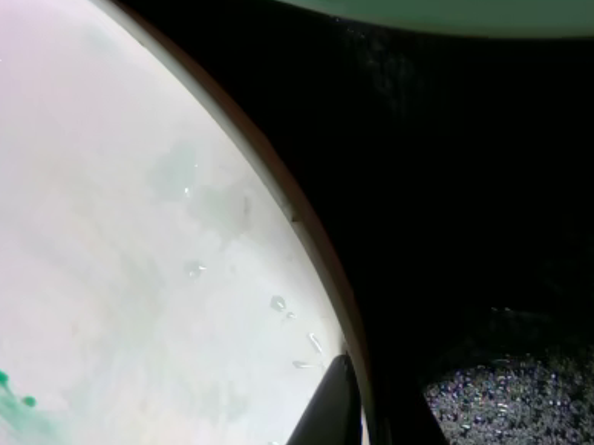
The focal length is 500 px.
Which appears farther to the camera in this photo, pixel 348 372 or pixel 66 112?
pixel 66 112

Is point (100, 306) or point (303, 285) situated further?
point (100, 306)

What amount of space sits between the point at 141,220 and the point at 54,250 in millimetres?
29

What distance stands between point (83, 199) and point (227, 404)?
5.8 cm

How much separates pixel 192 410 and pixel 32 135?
0.074 meters

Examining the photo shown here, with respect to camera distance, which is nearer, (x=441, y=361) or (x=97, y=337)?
(x=441, y=361)

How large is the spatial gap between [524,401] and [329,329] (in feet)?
0.132

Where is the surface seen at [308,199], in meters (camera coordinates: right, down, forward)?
(0.003, -0.005, 0.098)

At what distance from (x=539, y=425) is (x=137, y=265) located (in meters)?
0.092

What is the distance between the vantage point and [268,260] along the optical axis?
0.103 metres

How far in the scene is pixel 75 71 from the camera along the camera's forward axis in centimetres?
10.4

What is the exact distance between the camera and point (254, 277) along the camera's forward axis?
10.6 cm

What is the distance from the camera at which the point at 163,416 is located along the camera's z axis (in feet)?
0.437

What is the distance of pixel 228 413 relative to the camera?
123mm

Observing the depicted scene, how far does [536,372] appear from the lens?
8.8cm

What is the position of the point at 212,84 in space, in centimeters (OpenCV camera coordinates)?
(-1.6, -2.6, 9.6)

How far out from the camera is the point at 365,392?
0.296 feet

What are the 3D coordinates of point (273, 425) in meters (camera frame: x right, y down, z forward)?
(-0.005, 0.047, 0.117)

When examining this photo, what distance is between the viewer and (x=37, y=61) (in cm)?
10.6

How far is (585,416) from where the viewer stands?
8.7 centimetres
